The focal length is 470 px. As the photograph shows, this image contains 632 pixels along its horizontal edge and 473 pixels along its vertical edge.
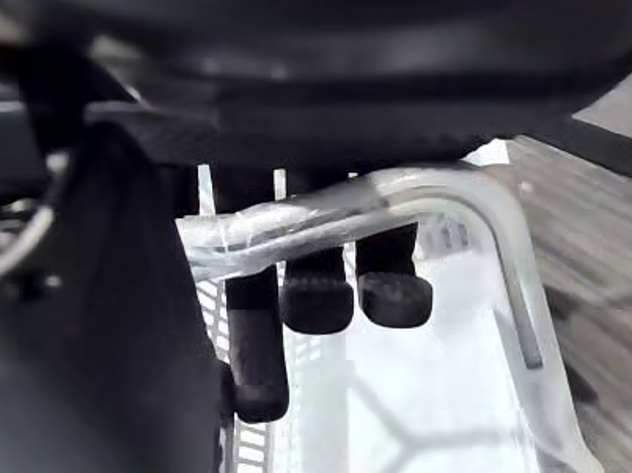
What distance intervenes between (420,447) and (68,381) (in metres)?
0.352

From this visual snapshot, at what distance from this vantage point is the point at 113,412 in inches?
2.27

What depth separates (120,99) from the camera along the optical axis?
57 millimetres

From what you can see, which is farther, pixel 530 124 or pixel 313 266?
pixel 313 266

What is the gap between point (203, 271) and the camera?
93mm

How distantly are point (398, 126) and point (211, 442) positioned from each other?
2.34 inches

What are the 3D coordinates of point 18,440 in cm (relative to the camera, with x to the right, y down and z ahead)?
(-3.4, 2.3, 5.4)

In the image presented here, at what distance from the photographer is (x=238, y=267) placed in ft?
0.306

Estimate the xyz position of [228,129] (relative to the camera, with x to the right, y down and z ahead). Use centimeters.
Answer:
(-1.1, -1.4, 6.2)

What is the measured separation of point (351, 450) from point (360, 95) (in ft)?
1.208

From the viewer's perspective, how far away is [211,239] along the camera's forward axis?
0.297 feet

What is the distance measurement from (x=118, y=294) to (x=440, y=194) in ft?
0.189

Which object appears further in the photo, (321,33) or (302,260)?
(302,260)

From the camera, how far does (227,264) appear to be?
0.303 ft

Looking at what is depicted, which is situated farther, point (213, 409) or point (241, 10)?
point (213, 409)

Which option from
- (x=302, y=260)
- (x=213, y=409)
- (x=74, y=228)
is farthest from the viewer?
(x=302, y=260)

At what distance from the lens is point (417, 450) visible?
0.355 metres

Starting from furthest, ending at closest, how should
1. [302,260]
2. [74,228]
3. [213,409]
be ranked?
[302,260]
[213,409]
[74,228]

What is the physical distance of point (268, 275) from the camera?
0.125 metres

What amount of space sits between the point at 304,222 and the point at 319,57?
3.9 centimetres

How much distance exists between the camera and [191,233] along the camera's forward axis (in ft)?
0.295

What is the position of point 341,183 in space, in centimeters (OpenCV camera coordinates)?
(0.5, -1.0, 9.0)

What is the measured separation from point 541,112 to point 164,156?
5.2 centimetres
